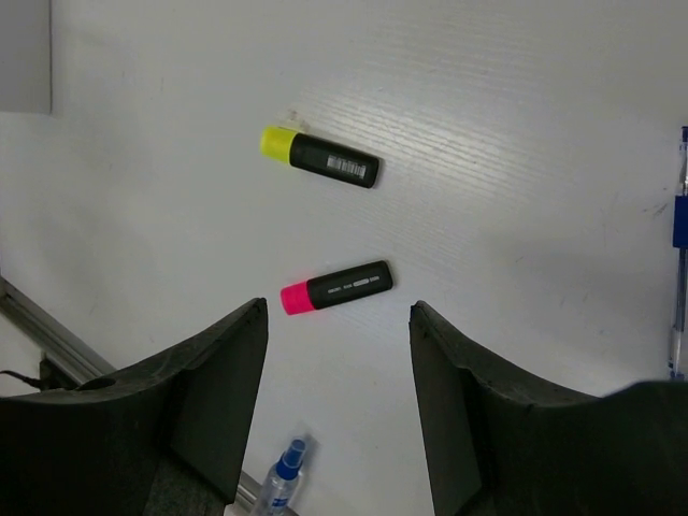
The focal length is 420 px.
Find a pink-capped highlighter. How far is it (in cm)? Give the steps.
Location: (347, 285)
Edges: (332, 273), (340, 303)
Size in the image = √((340 − 332)² + (303 − 273)²) = 31 px
Actual size ≈ 2.6 cm
Depth = focal length × actual size ÷ size in the image = 420 × 2.6 ÷ 31 = 35.2 cm
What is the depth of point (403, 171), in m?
0.312
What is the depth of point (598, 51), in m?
0.239
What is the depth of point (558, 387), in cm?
7.7
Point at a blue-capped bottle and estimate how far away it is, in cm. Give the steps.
Location: (277, 489)
Edges: (267, 473), (296, 485)
Size in the image = √((296 − 267)² + (485 − 473)²) = 31 px
Actual size ≈ 3.1 cm
Depth = focal length × actual size ÷ size in the image = 420 × 3.1 ÷ 31 = 42.0 cm
